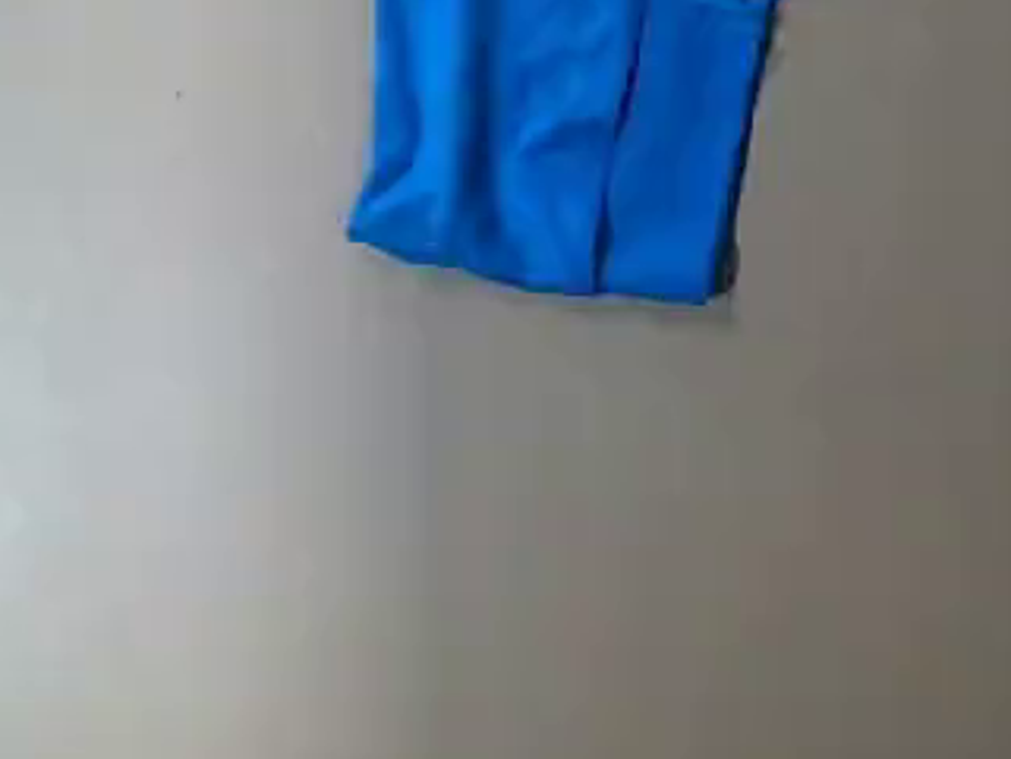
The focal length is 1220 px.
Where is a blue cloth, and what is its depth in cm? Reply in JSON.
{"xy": [565, 96], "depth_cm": 54.8}
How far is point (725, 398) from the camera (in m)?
0.579
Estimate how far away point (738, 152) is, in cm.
55.5
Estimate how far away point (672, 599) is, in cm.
59.7
